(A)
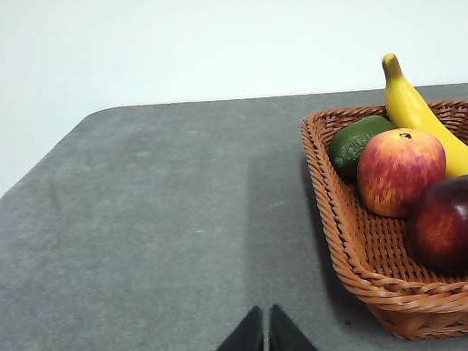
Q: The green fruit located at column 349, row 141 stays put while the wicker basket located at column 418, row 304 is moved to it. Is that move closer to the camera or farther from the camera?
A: farther
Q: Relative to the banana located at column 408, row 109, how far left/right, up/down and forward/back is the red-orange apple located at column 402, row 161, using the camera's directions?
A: left by 31 mm, down by 60 mm, back by 78 mm
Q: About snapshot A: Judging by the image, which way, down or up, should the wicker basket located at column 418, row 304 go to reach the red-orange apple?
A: up
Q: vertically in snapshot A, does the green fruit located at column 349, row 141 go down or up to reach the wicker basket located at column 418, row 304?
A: down
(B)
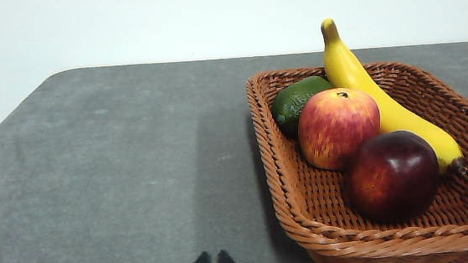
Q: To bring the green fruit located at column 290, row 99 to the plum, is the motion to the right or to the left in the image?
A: right
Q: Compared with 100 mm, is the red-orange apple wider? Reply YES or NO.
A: NO
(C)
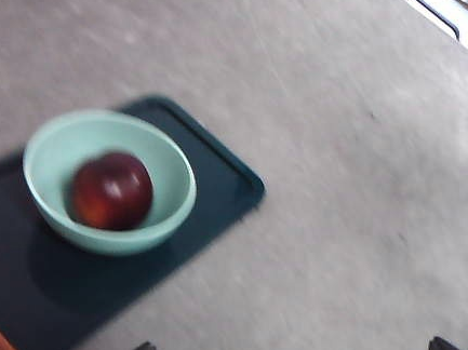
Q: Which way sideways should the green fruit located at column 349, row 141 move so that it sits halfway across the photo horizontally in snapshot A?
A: left
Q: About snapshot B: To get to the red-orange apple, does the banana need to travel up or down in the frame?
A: down
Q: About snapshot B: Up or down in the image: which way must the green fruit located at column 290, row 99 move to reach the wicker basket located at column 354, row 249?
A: down
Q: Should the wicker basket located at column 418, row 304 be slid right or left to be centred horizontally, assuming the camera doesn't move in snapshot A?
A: left
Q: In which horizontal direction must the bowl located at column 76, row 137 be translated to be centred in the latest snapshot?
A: right
